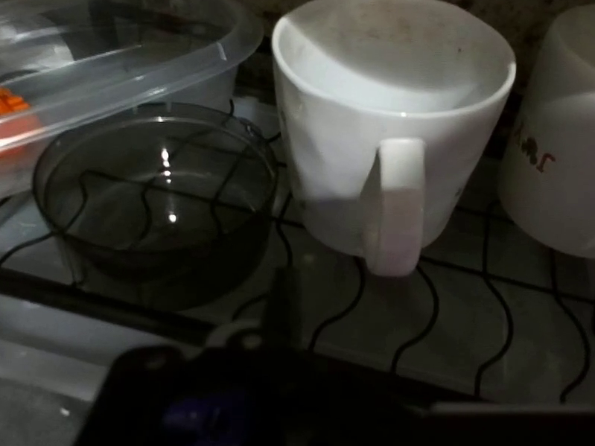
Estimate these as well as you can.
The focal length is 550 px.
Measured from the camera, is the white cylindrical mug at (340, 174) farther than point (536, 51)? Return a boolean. False
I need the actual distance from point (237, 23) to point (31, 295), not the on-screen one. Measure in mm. 178 millimeters.
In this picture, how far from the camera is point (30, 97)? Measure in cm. 36.9 centimeters.
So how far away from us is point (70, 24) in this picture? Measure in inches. 15.5 inches.
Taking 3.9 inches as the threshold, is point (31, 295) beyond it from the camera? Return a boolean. True
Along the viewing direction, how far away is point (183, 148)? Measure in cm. 30.1 centimeters.
